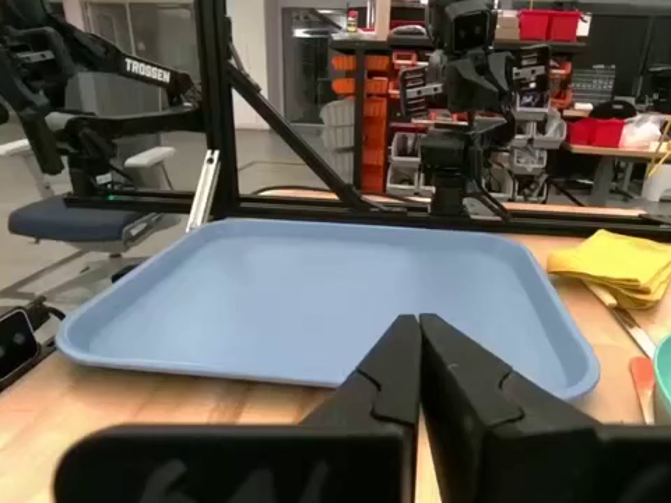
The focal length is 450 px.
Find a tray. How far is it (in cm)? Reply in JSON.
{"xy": [264, 302], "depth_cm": 47.5}
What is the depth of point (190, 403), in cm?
33.2
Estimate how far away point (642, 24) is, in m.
4.28
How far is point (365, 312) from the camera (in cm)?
46.4
